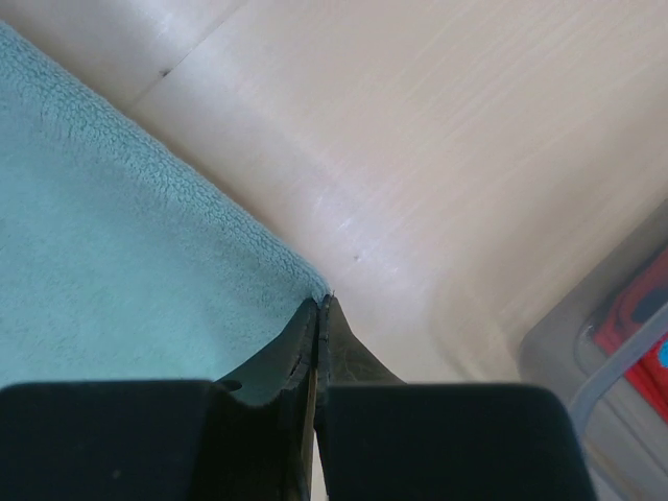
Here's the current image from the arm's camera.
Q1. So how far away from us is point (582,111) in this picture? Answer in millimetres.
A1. 236 mm.

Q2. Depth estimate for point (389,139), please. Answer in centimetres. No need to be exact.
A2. 22 cm.

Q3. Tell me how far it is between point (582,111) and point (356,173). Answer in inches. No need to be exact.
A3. 5 in.

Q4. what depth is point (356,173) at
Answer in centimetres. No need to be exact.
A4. 22 cm.

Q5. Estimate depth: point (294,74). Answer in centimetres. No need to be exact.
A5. 20 cm.

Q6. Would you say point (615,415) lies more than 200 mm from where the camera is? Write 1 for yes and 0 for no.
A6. 1

